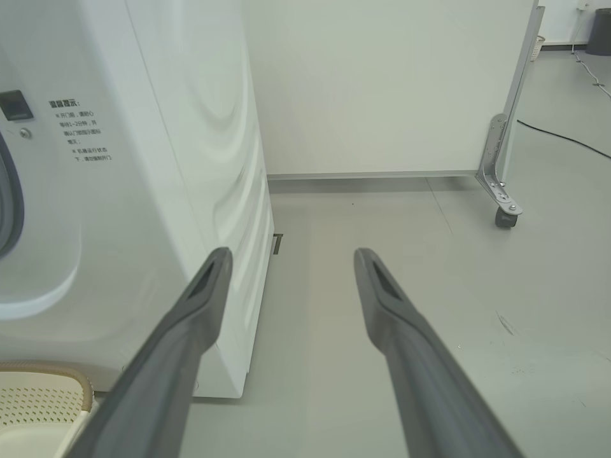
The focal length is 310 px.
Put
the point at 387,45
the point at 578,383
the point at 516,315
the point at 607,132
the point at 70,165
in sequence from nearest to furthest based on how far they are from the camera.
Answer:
the point at 70,165, the point at 578,383, the point at 516,315, the point at 387,45, the point at 607,132

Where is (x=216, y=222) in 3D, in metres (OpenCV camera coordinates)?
(-0.115, -0.010, 0.389)

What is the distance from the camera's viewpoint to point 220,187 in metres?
0.416

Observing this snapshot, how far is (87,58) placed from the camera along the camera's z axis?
7.43 inches

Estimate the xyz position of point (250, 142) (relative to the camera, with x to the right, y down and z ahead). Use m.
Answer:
(-0.110, -0.171, 0.611)

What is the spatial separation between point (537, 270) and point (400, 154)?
42.7 cm

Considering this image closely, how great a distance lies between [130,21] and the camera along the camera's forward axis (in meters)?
0.219

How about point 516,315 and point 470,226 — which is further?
point 470,226

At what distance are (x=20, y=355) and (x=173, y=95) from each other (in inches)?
17.56

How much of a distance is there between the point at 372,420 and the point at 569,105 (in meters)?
1.789

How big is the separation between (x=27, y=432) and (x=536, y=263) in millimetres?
1046

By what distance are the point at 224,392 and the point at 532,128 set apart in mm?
1540

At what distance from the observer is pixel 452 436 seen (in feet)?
0.187

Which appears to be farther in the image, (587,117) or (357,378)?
(587,117)

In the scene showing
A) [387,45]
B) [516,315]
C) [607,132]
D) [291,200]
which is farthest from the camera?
[607,132]

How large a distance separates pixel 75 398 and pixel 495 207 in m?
1.051

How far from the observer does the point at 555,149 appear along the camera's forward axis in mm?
1186

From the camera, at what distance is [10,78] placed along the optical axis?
0.684ft

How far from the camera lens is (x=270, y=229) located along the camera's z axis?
80.2cm

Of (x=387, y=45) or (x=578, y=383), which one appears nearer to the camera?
(x=578, y=383)

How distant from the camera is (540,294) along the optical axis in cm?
65.8

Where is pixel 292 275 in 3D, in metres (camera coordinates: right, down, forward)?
(-0.033, 0.105, 0.728)

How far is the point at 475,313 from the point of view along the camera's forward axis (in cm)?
63.0
